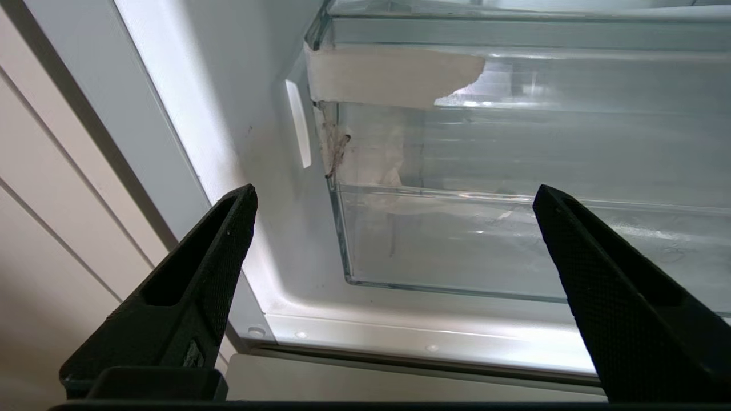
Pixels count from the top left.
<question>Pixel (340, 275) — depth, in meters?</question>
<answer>~0.221 metres</answer>
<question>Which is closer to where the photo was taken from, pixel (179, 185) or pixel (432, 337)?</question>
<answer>pixel (179, 185)</answer>
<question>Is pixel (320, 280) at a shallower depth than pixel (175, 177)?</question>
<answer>no</answer>
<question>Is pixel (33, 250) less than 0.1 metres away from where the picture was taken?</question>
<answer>no</answer>
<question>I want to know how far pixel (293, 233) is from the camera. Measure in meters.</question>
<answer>~0.201 metres</answer>
